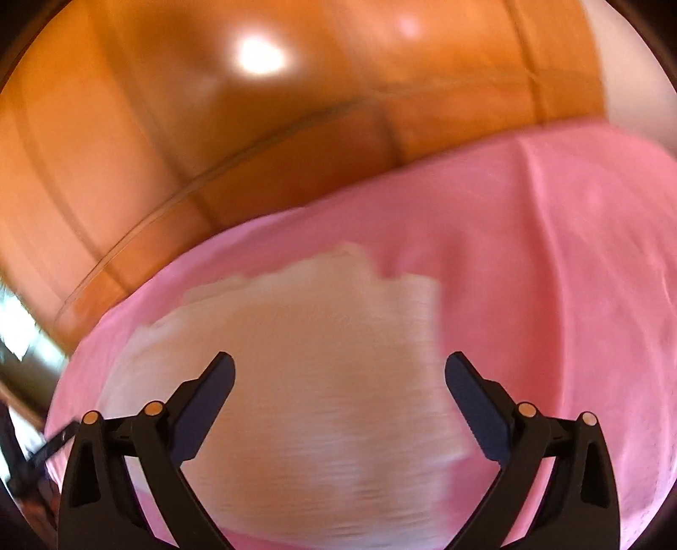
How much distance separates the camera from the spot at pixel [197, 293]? The spot at pixel [197, 293] sits about 34.4 cm away.
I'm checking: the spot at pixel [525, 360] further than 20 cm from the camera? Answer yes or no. no
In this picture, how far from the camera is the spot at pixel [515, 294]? Estimated at 17.8 cm.
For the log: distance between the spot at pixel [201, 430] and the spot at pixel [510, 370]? It comes to 18.1 cm.
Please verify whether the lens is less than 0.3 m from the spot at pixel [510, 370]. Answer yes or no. yes
